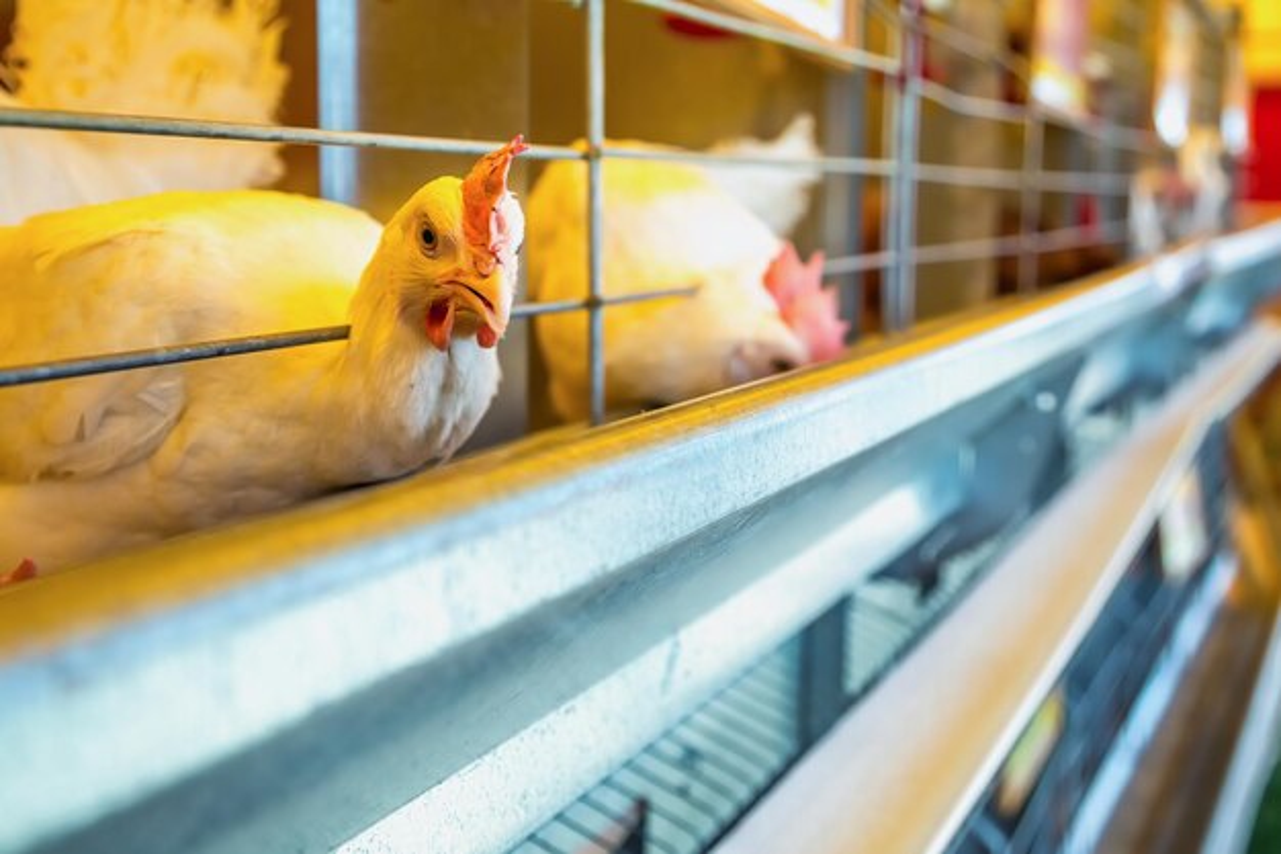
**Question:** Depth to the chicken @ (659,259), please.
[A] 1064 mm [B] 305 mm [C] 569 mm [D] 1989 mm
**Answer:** [A] 1064 mm

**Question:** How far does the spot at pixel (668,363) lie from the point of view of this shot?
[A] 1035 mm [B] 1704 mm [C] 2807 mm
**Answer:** [A] 1035 mm

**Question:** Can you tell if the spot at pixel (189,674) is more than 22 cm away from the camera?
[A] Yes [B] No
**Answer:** [A] Yes

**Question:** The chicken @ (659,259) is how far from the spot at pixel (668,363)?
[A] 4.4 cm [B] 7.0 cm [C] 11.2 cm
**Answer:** [B] 7.0 cm

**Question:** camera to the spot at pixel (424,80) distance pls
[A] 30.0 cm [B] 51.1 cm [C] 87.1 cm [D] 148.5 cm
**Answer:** [C] 87.1 cm

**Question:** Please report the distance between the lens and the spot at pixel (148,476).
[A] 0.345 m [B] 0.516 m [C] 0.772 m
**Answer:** [C] 0.772 m

